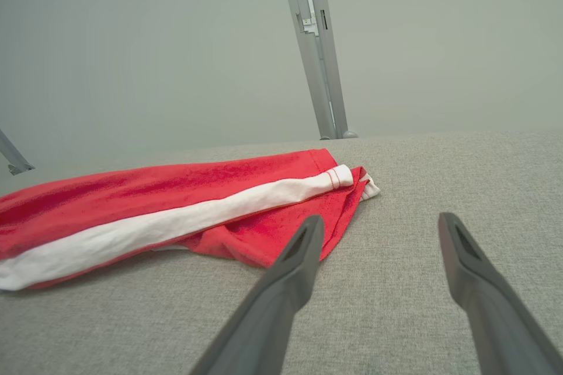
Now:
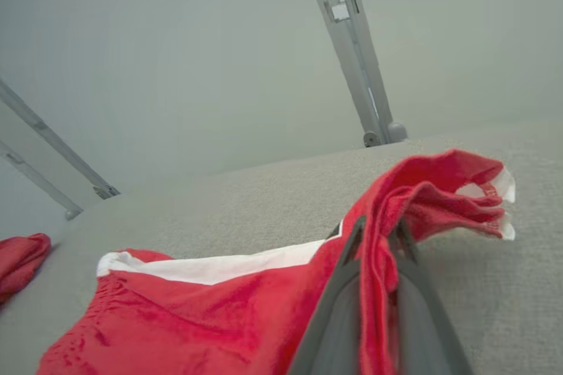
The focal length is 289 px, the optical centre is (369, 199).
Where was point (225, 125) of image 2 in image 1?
[179, 114]
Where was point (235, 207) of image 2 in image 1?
hidden
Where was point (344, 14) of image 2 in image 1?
[314, 30]
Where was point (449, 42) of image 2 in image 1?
[402, 70]
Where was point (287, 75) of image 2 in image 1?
[253, 74]
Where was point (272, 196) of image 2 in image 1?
hidden
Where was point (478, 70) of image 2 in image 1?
[424, 97]
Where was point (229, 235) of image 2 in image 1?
hidden
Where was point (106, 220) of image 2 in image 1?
[42, 182]
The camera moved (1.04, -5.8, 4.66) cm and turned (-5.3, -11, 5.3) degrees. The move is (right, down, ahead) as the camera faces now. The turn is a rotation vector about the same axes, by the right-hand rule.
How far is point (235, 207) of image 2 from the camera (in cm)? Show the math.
In image 1: hidden, so can't triangulate
Depth: about 33.5 cm
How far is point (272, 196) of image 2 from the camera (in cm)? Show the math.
In image 1: hidden, so can't triangulate
Depth: about 33.0 cm
